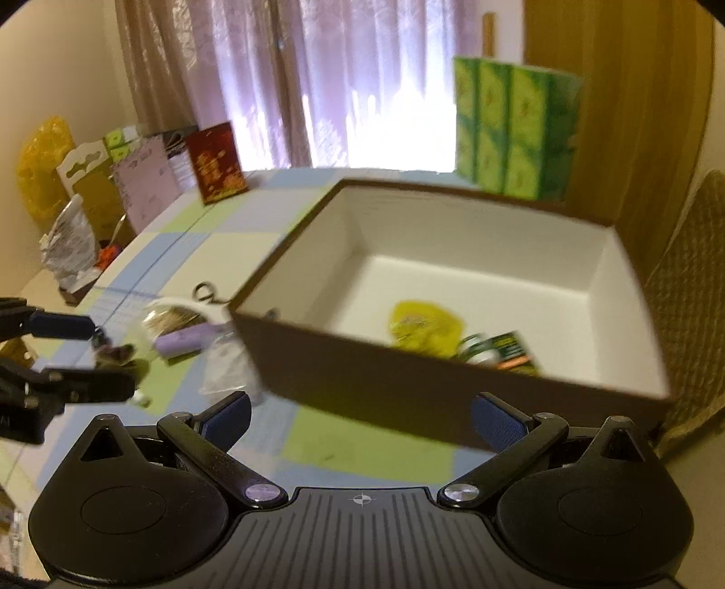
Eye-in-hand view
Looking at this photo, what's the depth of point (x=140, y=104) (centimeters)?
about 137.1 cm
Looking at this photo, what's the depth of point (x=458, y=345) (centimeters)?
about 34.0 cm
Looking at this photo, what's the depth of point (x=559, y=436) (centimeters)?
about 7.0 cm
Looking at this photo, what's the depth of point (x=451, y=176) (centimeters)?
about 64.6 cm
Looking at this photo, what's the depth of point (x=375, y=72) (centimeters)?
about 118.7 cm
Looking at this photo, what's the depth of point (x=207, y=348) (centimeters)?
about 37.0 cm
